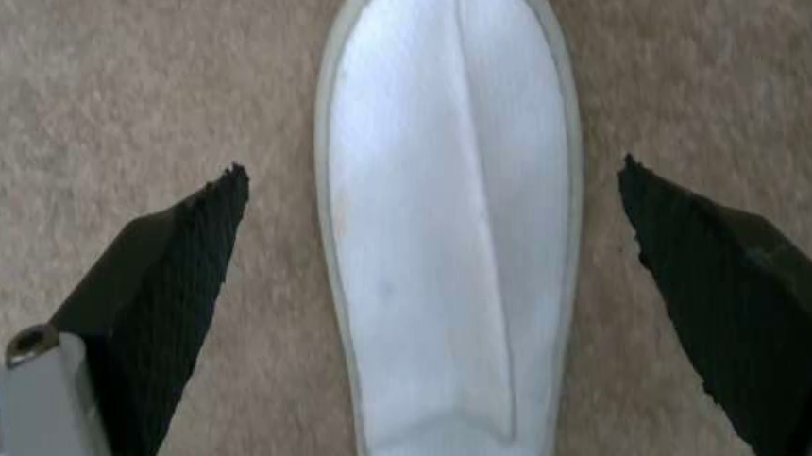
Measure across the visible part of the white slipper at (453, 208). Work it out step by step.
Physical size ≈ 11.3 cm
Opposite edges: (318, 208), (582, 208)
Size in pixels = 582 − 318 = 264 px
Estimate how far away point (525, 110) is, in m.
0.177
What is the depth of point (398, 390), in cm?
19.9
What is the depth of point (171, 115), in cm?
20.9
